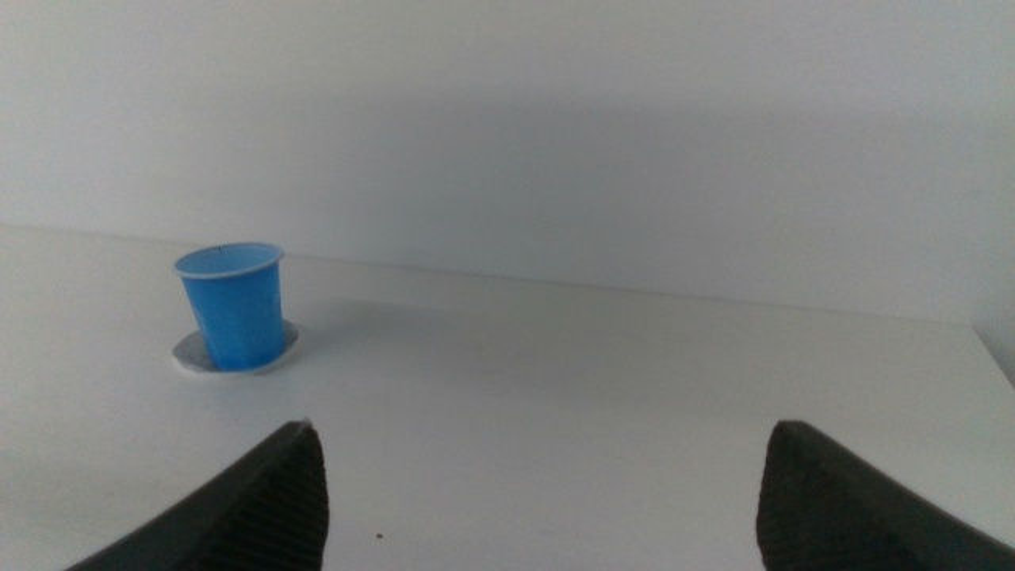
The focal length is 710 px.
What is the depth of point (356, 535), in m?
0.37
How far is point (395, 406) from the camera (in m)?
0.48
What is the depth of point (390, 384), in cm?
51.1
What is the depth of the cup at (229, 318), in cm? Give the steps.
Real size ≈ 9.1 cm
Opposite edges: (229, 245), (229, 370)
Size in pixels = 370 - 245 = 125 px
Depth = focal length * real size / size in pixels = 710 * 9.1 / 125 = 51.7 cm
